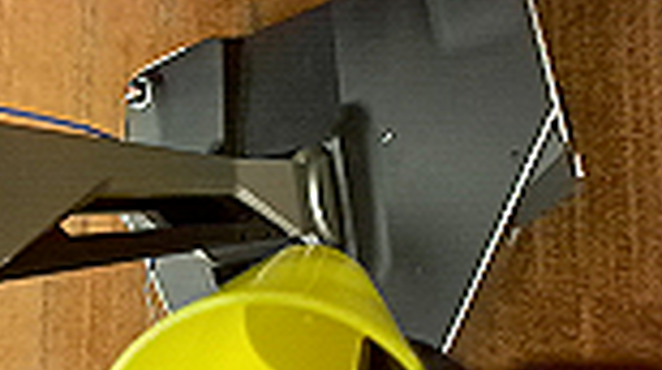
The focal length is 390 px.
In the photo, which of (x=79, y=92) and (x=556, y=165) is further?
(x=79, y=92)

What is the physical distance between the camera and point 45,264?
0.197 m

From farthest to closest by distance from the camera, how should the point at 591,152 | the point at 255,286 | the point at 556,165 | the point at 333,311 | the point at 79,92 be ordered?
the point at 79,92 > the point at 591,152 > the point at 556,165 > the point at 255,286 > the point at 333,311

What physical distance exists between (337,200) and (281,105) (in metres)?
0.218

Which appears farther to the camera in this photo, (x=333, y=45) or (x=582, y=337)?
(x=582, y=337)

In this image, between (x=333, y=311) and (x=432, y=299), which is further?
(x=432, y=299)

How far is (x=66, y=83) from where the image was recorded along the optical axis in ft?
4.074

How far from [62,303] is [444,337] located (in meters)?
1.260

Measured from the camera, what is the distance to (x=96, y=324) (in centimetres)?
112.6

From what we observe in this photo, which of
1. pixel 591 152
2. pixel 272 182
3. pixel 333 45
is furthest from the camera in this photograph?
pixel 591 152

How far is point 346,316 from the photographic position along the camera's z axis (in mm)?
108

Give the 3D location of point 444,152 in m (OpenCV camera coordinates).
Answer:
(0.123, -0.035, 0.419)

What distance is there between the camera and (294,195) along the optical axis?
371 mm

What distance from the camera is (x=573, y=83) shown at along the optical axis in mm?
618

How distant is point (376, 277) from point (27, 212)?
31.8 cm

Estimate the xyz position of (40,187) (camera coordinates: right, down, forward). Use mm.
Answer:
(-144, 1, 193)

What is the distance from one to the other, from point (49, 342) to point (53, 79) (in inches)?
33.10

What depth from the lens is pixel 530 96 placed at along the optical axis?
389 mm

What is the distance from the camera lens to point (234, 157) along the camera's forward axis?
0.575 m

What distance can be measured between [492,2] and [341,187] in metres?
0.262

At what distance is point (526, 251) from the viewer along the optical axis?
64.3 cm

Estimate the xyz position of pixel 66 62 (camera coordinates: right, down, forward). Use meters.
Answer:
(-0.849, -0.395, 1.247)

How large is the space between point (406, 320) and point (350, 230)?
0.111m
